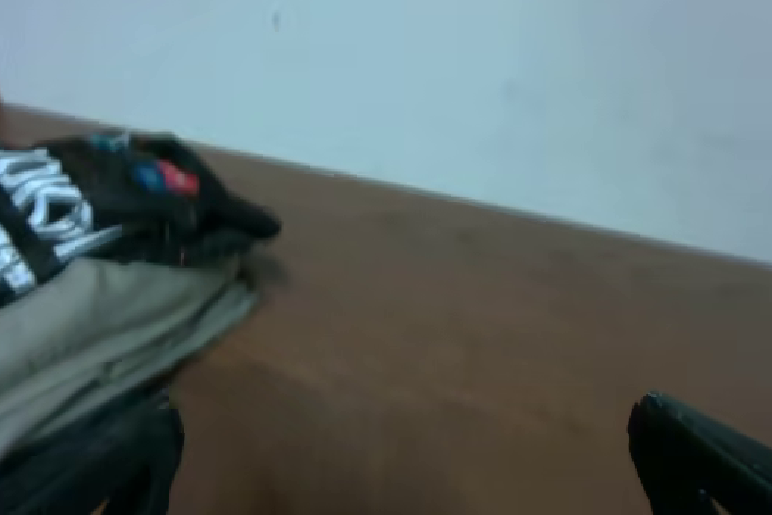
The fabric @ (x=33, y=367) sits 0.204 meters from the gripper's fingertips.
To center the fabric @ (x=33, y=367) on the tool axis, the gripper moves 0.167 meters left and 0.067 meters down.
